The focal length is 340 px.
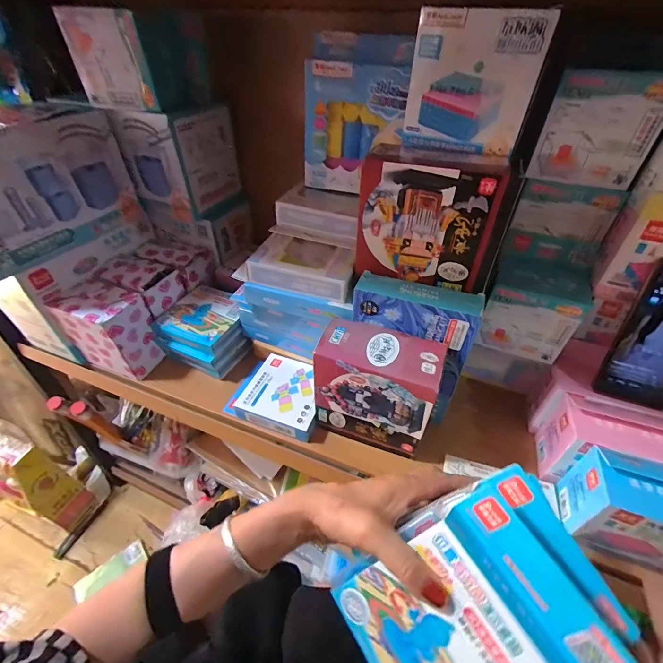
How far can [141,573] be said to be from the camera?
279mm

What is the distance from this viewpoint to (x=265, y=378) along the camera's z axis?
513 mm

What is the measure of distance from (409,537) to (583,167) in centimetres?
41.7

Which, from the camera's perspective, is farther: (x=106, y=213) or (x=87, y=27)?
(x=106, y=213)

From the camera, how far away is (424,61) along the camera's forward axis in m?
0.353

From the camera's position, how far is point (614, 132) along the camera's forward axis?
1.134 ft

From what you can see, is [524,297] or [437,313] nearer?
[437,313]

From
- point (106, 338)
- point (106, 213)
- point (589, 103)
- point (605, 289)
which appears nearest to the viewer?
point (589, 103)

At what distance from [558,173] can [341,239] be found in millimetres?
269

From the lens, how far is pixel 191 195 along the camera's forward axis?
1.891 feet

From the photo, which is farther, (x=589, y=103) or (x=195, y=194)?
(x=195, y=194)

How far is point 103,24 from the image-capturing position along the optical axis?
0.414m

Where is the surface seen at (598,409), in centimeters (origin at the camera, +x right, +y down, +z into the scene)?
(30.9, 9.0, 39.3)

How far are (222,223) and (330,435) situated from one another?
1.487 feet

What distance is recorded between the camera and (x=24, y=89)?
594 mm

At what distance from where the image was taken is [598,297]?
399mm

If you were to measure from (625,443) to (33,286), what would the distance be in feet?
2.505

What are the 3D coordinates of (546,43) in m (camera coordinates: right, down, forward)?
(0.192, -0.258, 0.304)

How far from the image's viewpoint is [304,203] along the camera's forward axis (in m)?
0.495

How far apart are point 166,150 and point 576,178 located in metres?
0.556

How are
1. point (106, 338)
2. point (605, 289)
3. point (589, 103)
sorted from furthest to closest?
point (106, 338)
point (605, 289)
point (589, 103)

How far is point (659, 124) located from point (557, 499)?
1.345 feet

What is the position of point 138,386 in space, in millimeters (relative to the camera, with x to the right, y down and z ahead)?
(-312, 88, 549)
